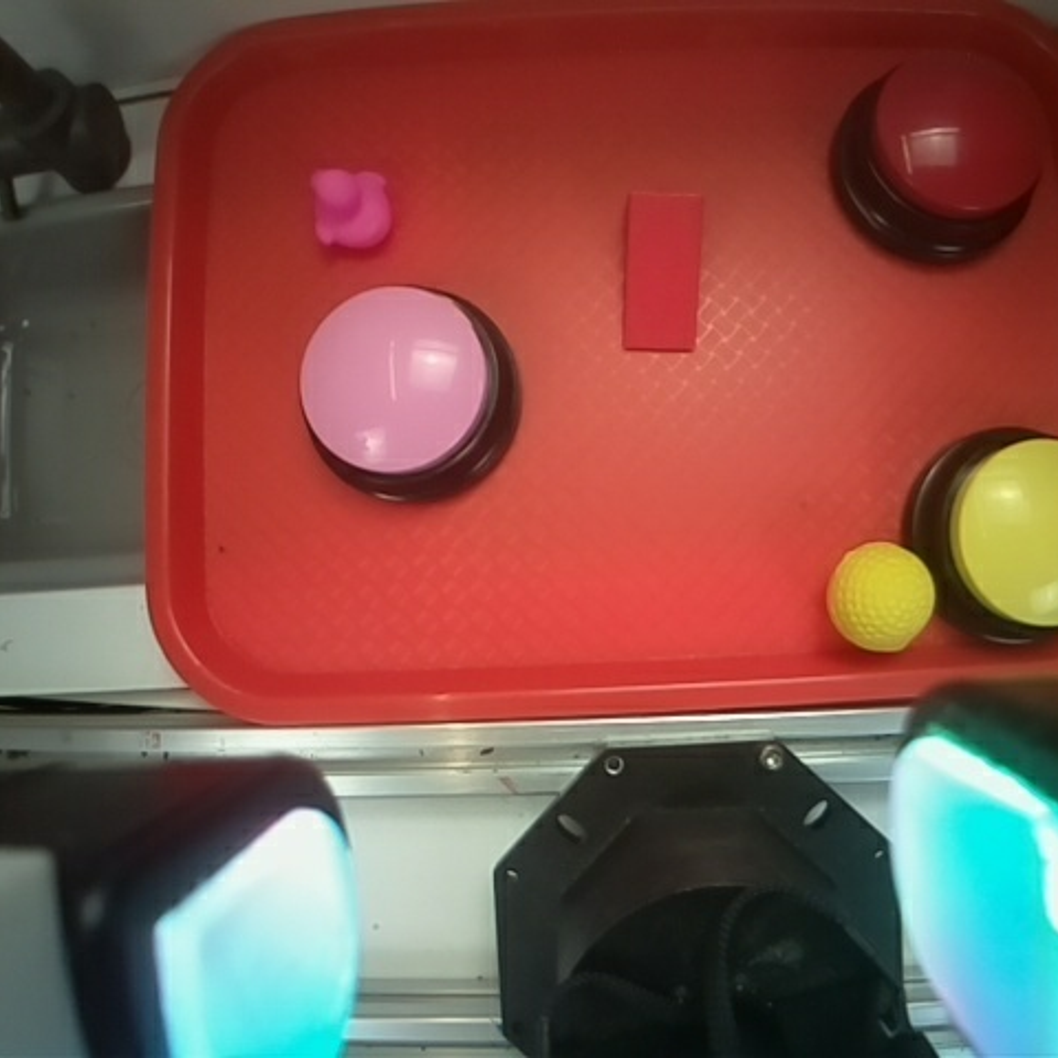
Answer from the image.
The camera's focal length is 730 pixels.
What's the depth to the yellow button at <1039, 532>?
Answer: It's 25.7 cm away.
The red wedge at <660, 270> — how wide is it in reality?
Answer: About 3.0 cm across.
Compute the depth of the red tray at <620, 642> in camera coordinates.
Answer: I'd say 28.9 cm.
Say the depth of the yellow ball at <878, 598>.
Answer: Maybe 26.5 cm.
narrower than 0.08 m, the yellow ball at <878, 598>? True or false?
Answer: true
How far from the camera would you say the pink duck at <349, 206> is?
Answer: It's about 28.2 cm away.
